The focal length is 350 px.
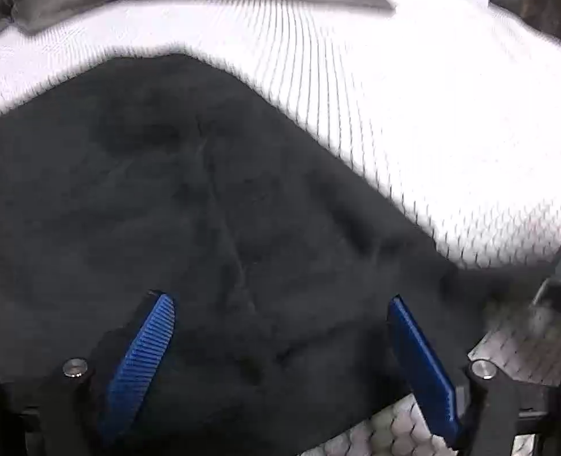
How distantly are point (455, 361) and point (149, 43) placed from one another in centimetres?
48.0

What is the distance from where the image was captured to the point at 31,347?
0.425 feet

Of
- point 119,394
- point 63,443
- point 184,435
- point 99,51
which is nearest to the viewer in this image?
point 63,443

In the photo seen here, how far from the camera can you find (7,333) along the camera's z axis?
13.1 centimetres

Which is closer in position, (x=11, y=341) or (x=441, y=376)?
(x=441, y=376)

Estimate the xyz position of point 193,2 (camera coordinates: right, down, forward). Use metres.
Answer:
(-0.149, -0.386, 0.506)

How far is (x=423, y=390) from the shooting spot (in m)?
0.081

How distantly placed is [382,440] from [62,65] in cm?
52.0

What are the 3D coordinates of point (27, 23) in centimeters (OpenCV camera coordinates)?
(-46.5, -36.5, 44.2)

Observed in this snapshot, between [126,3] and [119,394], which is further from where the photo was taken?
[126,3]

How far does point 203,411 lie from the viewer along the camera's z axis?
124 millimetres

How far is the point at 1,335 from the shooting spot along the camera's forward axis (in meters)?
0.129

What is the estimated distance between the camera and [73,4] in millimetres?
453

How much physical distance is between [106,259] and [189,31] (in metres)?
0.390

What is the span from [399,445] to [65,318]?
16.2 cm

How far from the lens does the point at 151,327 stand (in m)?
0.097

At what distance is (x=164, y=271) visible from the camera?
16.7 centimetres
